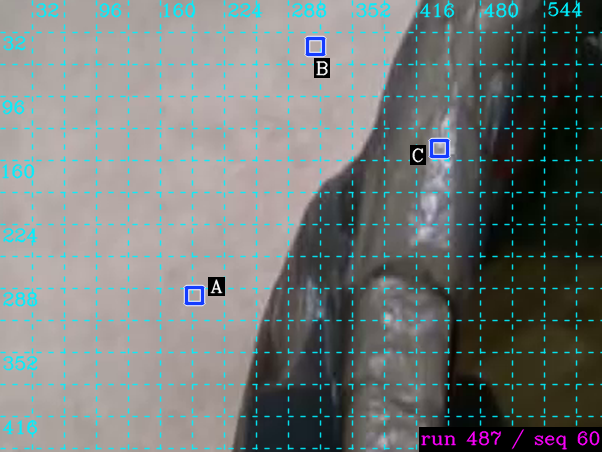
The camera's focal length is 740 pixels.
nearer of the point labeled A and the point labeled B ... The point labeled A
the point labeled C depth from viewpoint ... 12.5cm
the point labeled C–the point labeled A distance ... 70.8cm
